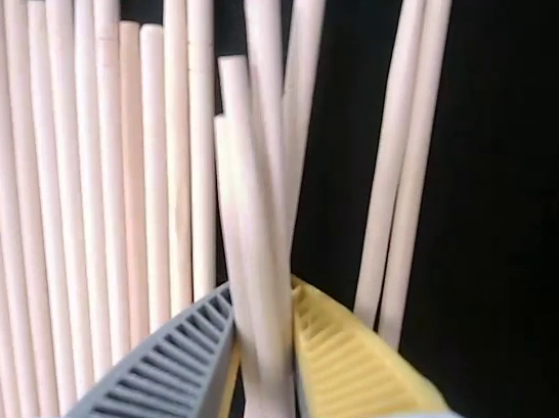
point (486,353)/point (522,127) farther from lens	point (486,353)
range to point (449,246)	12 cm
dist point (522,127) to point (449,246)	3 cm
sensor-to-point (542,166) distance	11 cm
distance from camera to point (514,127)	11 cm
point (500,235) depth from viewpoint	12 cm
